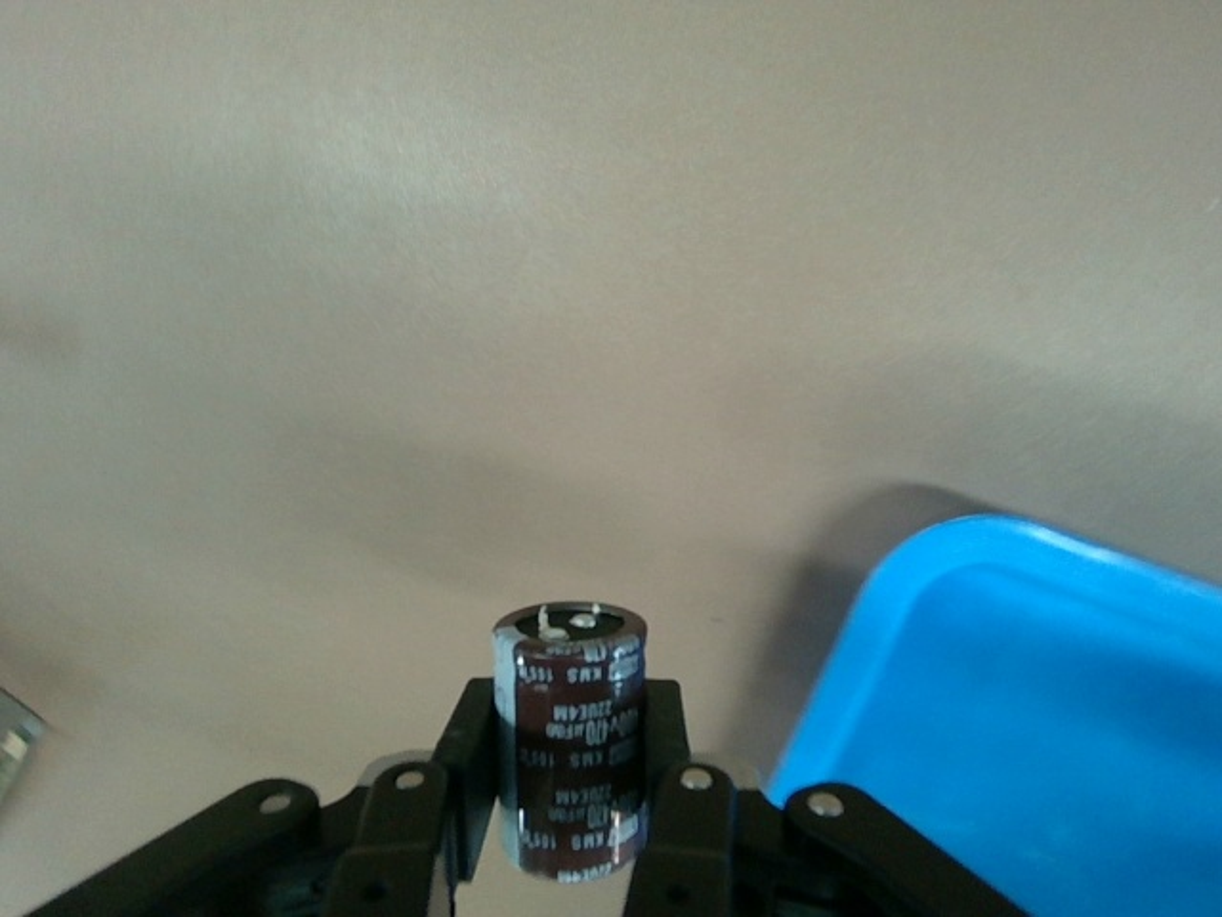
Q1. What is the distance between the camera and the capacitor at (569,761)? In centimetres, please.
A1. around 13.4 centimetres

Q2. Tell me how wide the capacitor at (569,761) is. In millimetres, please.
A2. around 27 millimetres

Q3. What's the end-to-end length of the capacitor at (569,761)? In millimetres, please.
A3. around 52 millimetres

